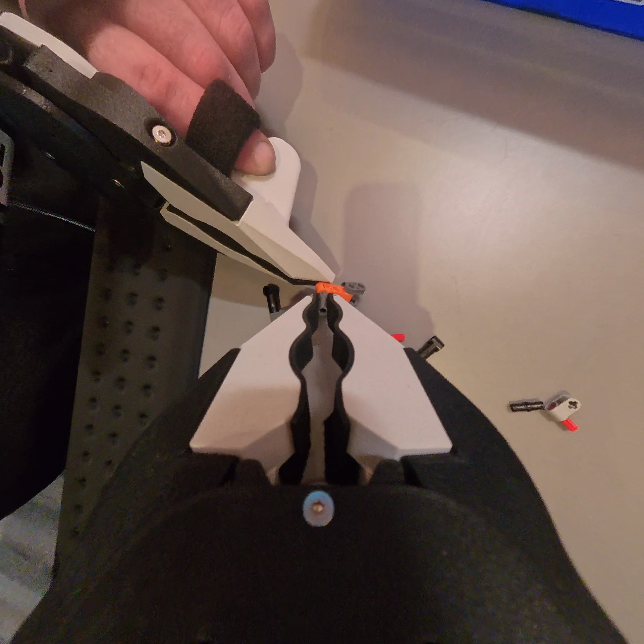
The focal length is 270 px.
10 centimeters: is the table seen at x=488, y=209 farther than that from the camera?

yes

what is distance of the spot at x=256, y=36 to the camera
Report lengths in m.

0.130 meters

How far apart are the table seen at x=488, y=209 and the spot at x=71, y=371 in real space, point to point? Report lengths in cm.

32.9 centimeters

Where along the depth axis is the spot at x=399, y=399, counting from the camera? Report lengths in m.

0.076 meters

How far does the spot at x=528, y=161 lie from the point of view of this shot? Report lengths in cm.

16.1 centimeters

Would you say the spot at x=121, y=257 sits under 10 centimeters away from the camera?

no

